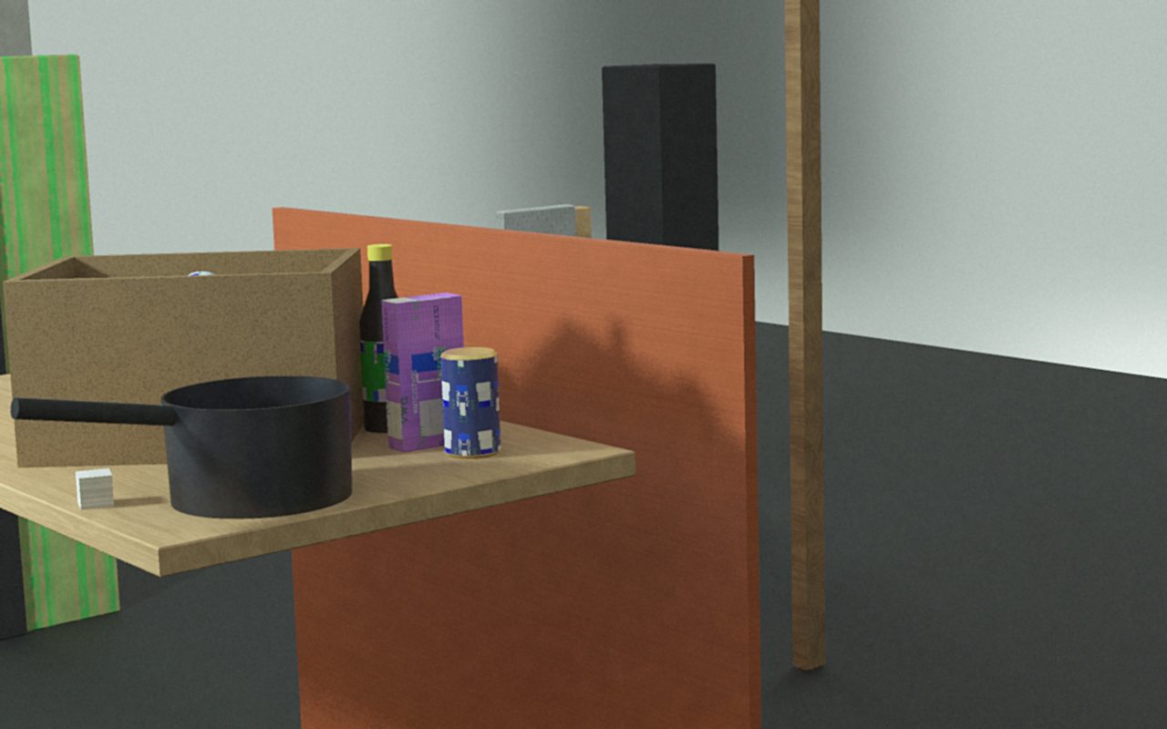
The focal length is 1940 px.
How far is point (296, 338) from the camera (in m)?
2.247
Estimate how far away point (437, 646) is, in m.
2.975
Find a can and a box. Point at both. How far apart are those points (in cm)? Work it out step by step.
Can: at (470, 403), depth ≈ 223.9 cm
Box: at (418, 365), depth ≈ 229.6 cm
Offset across the image ≈ 7.9 cm
Depth offset = 229.6 − 223.9 = 5.7 cm
Distance = √(offset across the image² + depth offset²) = √(7.9² + 5.7²) = 9.7 cm
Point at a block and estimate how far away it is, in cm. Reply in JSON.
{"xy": [95, 488], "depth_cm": 206.5}
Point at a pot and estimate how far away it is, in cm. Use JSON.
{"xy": [238, 444], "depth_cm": 198.7}
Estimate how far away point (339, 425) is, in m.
2.049
